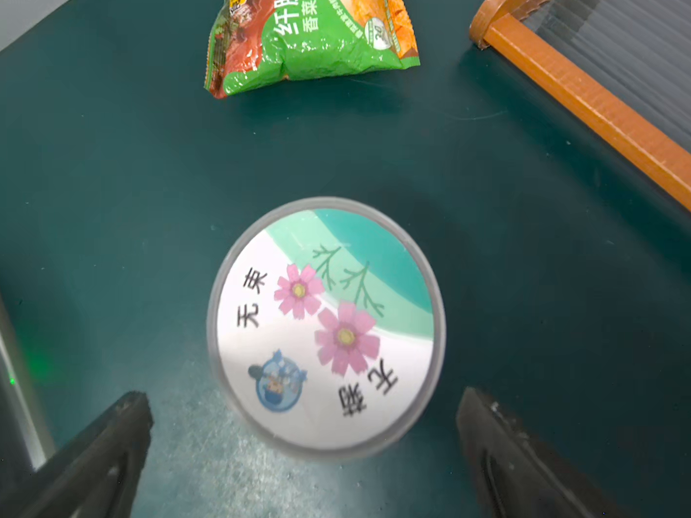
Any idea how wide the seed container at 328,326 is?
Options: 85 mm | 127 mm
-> 85 mm
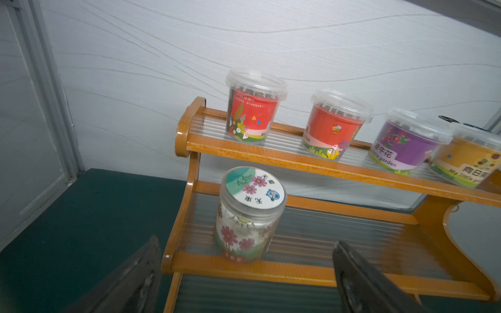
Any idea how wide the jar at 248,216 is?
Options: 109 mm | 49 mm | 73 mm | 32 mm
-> 73 mm
